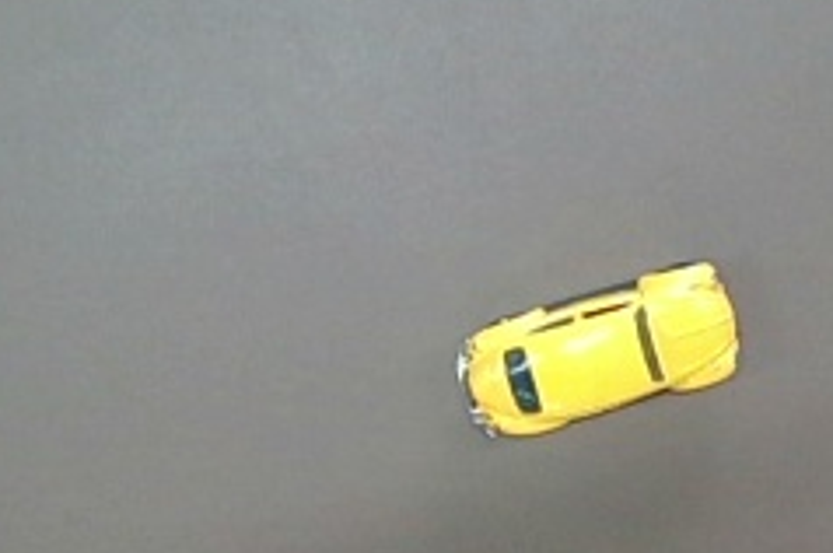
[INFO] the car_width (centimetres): 4.3
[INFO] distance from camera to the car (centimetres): 51.4
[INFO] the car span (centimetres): 10.8
